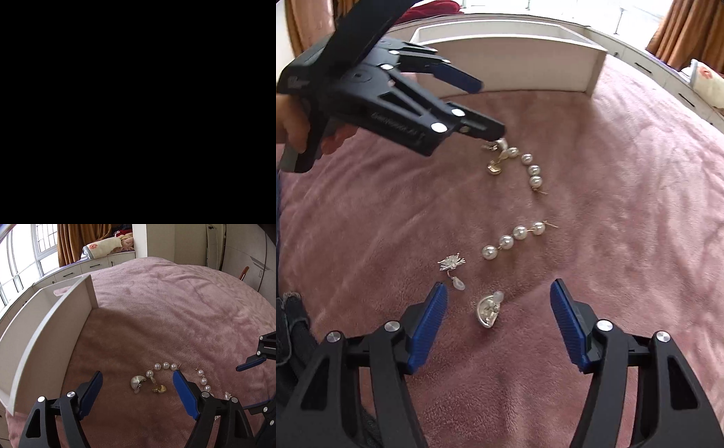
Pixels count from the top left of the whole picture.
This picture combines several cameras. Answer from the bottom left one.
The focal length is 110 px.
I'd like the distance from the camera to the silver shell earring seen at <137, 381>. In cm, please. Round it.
16 centimetres or so.
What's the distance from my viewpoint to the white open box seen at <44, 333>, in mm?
I'd estimate 109 millimetres.
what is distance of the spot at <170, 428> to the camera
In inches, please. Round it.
The depth is 4 inches.
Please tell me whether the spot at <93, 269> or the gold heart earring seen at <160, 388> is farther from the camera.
Looks like the spot at <93, 269>.
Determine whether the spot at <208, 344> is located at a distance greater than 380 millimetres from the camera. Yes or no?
No.
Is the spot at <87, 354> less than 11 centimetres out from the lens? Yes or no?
No.
